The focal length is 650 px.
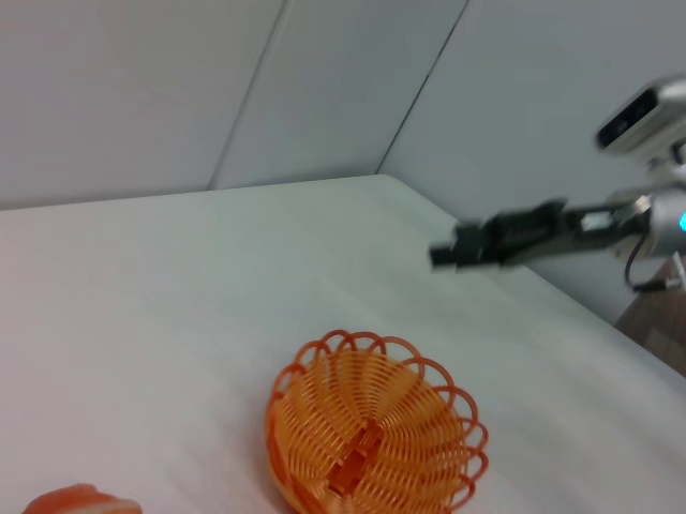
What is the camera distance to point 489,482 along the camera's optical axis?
1.474 feet

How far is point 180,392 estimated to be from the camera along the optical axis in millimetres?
385

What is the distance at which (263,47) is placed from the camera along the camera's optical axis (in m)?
0.57

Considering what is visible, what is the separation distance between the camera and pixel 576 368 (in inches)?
26.52

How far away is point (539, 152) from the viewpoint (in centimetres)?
84.0

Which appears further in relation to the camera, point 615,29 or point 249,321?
point 615,29

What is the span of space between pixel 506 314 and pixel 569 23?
36.2 cm

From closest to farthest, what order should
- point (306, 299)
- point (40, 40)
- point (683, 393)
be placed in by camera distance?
point (40, 40) < point (306, 299) < point (683, 393)

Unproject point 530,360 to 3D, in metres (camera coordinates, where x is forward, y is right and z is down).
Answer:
(0.640, 0.189, 0.098)

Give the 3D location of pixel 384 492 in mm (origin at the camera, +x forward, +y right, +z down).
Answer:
(383, 28, 136)

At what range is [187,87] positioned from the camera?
521 mm

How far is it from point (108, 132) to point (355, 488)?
1.008ft

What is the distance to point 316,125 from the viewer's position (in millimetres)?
726

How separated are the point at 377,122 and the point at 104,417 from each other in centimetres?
59.6

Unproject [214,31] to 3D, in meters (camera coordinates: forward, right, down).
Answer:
(0.508, -0.093, -0.177)

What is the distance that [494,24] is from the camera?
835mm

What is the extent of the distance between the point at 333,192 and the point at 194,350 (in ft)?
1.32

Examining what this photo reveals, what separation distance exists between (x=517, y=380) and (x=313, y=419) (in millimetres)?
259

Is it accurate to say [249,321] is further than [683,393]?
No

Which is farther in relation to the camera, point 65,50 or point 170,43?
point 170,43

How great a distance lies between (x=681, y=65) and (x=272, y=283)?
0.54 metres

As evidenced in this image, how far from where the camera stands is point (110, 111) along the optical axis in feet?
1.55

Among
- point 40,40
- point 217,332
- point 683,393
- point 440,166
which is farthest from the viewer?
point 440,166
